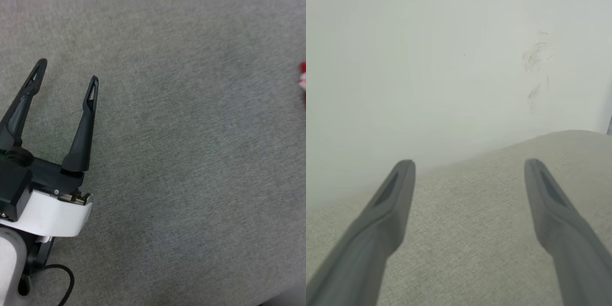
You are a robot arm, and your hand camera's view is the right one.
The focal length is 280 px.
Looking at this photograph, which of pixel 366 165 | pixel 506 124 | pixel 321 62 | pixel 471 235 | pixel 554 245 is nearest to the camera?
pixel 554 245

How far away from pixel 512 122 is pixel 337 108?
1.337 feet

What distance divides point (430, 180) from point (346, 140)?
20.2cm

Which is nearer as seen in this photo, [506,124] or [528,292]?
[528,292]

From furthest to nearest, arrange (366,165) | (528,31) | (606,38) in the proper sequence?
1. (606,38)
2. (528,31)
3. (366,165)

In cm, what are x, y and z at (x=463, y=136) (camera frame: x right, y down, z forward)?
(0.9, -3.7, 62.0)

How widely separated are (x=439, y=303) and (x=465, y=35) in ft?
1.56

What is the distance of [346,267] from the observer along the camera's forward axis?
2.52 inches

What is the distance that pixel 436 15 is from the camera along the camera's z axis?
0.48 metres

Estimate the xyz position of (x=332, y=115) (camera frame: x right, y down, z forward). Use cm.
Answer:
(-19.5, -5.8, 44.3)

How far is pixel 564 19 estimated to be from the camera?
656 millimetres

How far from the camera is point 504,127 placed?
2.247 ft

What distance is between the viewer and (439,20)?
1.601ft

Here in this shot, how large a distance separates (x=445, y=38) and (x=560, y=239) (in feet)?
1.62

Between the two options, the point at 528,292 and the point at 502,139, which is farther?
the point at 502,139

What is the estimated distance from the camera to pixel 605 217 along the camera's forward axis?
0.27 meters

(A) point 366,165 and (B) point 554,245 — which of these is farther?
(A) point 366,165

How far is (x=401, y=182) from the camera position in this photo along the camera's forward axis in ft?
0.29

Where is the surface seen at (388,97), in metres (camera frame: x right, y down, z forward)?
(-0.121, -0.096, 0.487)

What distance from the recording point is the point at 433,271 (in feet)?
0.69

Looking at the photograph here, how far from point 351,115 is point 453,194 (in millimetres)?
249

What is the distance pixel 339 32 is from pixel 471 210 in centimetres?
32.0

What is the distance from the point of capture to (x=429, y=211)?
281mm
